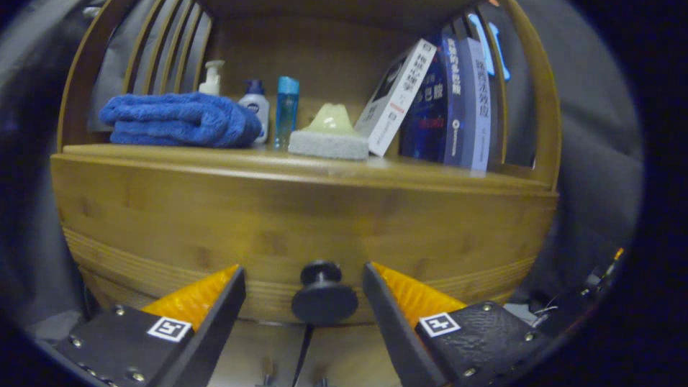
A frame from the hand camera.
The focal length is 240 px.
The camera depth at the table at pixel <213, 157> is 0.129 meters.
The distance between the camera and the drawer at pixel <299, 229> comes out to 0.144 meters.
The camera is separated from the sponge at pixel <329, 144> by 0.191 meters.
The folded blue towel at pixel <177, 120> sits 0.169 meters from the camera.
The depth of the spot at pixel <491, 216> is 0.179 meters.
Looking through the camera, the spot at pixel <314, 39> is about 0.427 meters away.
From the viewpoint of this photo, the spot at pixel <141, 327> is 0.048 meters away.
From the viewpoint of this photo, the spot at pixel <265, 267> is 0.145 meters away.
